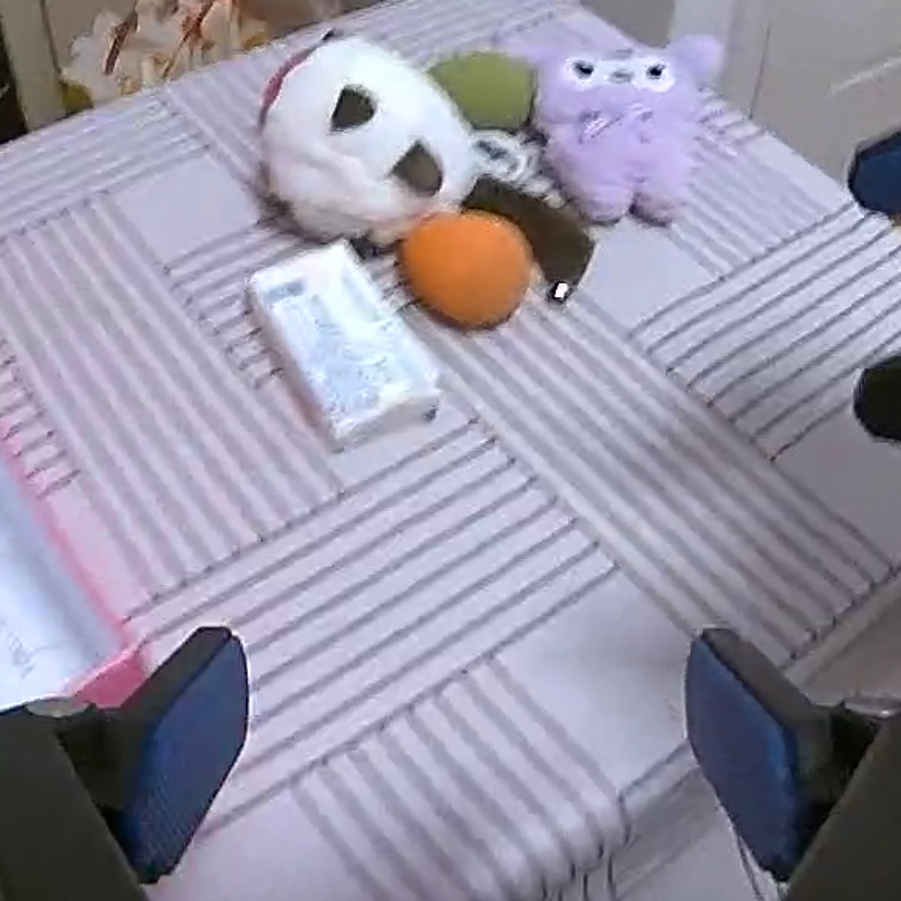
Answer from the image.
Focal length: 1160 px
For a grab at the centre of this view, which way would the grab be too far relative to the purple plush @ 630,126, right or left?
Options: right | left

left

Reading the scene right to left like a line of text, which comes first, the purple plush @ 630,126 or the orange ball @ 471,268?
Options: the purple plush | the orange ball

the purple plush

